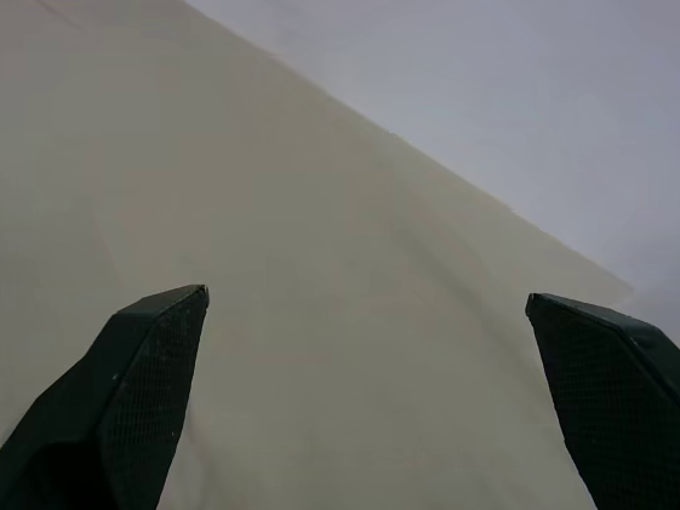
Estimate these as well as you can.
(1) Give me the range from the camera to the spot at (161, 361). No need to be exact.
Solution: About 7 cm.
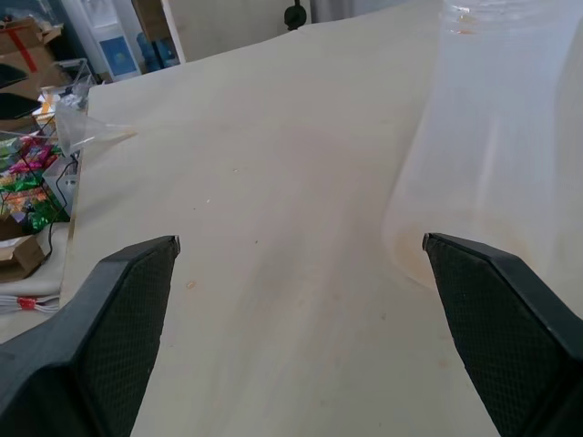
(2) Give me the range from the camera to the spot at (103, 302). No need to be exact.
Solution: About 6 cm.
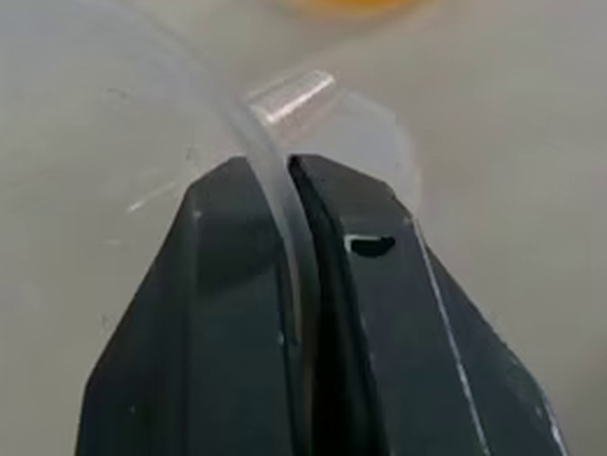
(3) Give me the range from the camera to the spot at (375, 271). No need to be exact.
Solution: About 7 cm.
